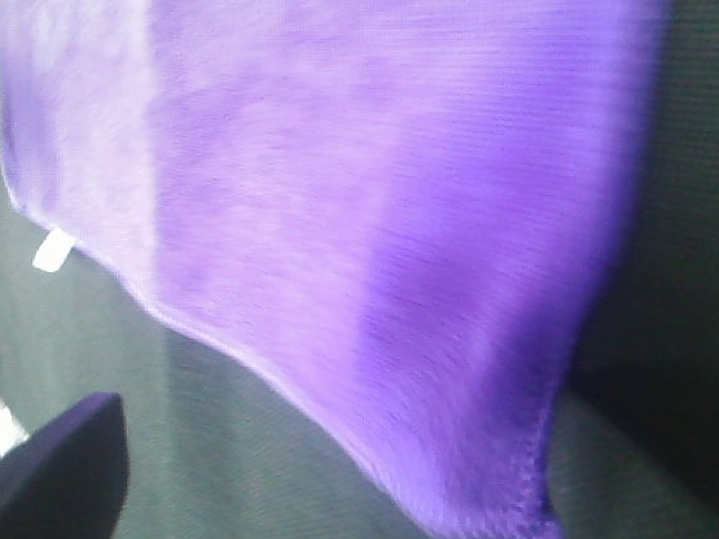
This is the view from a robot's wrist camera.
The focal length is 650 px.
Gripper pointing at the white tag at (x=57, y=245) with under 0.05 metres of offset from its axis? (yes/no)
no
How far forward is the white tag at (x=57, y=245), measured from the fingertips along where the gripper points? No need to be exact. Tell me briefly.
Around 0.17 metres forward.
